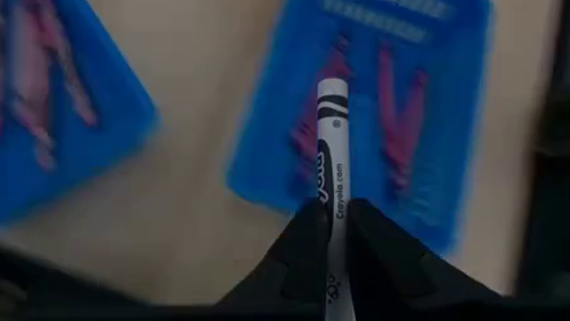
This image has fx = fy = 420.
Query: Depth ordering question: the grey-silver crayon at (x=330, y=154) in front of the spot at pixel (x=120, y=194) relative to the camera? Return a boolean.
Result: true
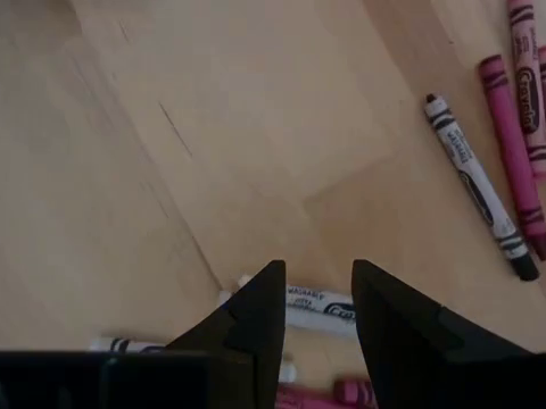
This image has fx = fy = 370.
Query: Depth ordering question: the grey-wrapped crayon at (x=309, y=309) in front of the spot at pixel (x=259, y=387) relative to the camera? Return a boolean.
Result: false
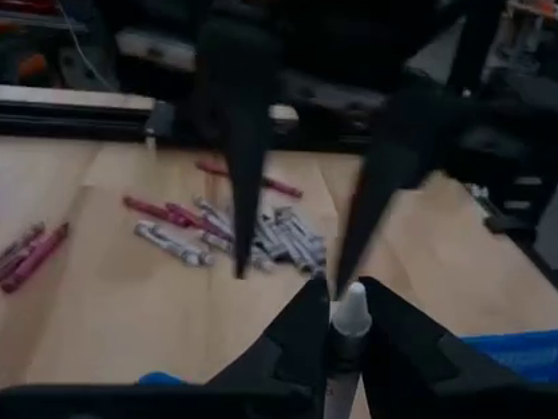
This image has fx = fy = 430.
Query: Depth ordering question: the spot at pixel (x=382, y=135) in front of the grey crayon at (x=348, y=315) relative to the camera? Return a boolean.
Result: false
